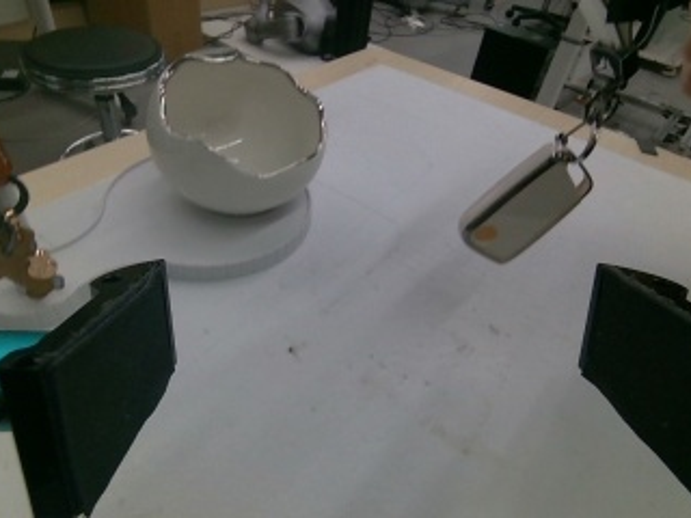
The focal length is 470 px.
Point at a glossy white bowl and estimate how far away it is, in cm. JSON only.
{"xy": [234, 115], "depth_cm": 40.1}
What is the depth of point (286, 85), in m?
0.388
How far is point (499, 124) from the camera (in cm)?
59.9
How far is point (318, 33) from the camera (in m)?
2.292
